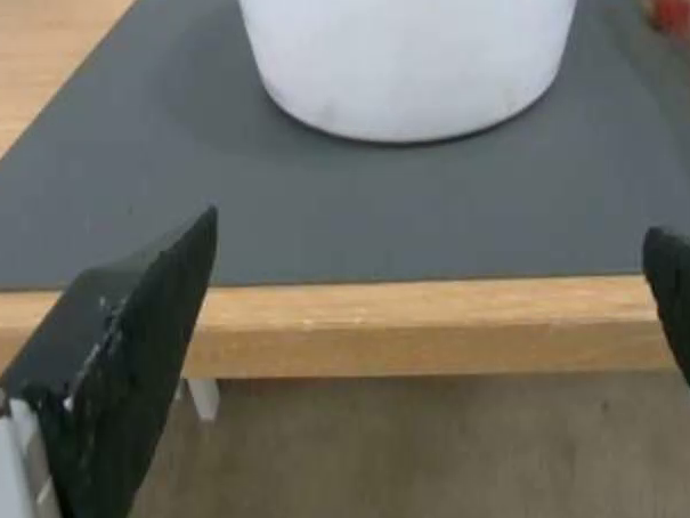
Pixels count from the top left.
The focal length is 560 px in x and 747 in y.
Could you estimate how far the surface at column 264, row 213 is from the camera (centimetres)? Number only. 26.2
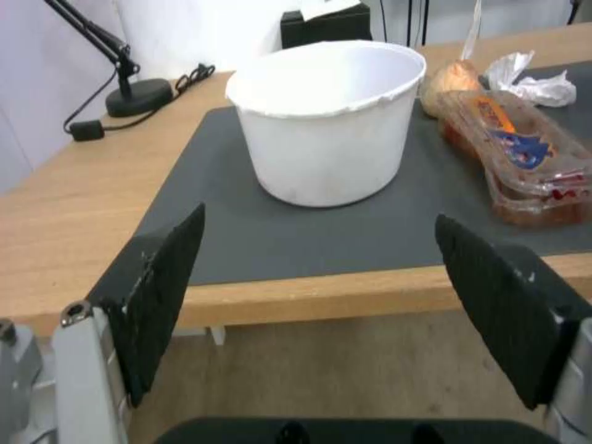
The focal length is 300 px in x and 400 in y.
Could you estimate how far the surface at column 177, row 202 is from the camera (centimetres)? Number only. 37.3
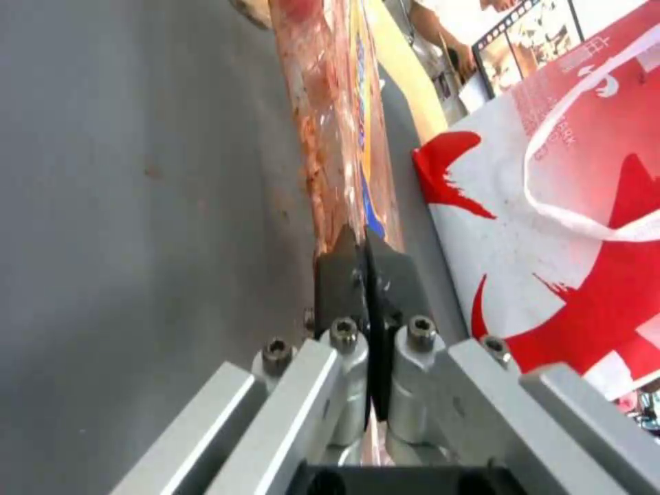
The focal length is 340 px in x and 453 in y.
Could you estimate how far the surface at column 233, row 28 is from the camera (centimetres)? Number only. 20.8
